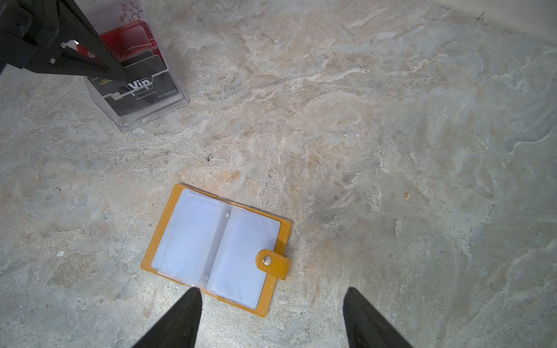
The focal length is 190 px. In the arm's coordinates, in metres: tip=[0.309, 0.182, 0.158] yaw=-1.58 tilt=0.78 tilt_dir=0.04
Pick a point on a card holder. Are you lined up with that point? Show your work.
Card holder: pixel (217, 250)
Spot straight below the gripper: (272, 274)
Error right in the image ~ -0.066 m
Error up in the image ~ 0.024 m
Image right, in the arm's axes = (cos(yaw), sin(yaw)) = (cos(-1.58), sin(-1.58)) = (-0.009, -1.000)
Image up, in the arm's axes = (-sin(yaw), cos(yaw)) = (1.000, -0.009)
Move = error right * image right + error up * image up = -0.066 * (-0.009, -1.000) + 0.024 * (1.000, -0.009) = (0.025, 0.066) m
New position = tip + move = (0.309, 0.182) + (0.025, 0.066) = (0.334, 0.248) m
Distance to move = sqrt(0.025**2 + 0.066**2) = 0.071 m
Lined up (within 0.02 m)? 0.071 >= 0.02, so no
